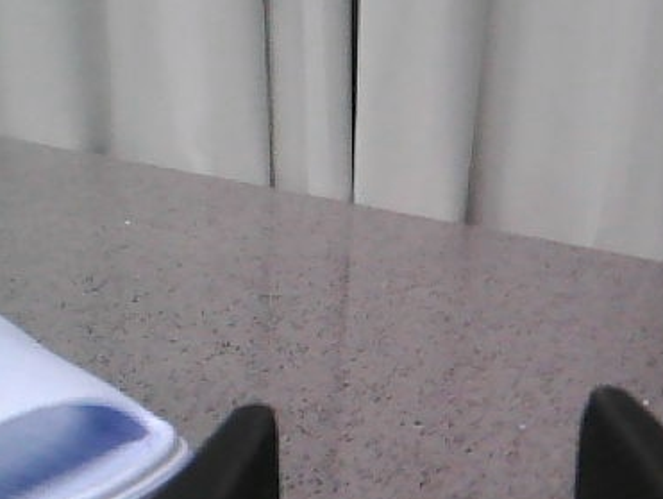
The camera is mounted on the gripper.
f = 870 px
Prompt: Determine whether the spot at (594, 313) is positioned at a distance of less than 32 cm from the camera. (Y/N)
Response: N

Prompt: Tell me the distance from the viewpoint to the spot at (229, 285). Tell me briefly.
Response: Looks like 57.3 cm.

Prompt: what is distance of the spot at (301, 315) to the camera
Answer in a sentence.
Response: I'd estimate 53.7 cm.

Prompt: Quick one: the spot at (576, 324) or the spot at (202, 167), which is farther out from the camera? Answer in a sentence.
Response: The spot at (202, 167) is further.

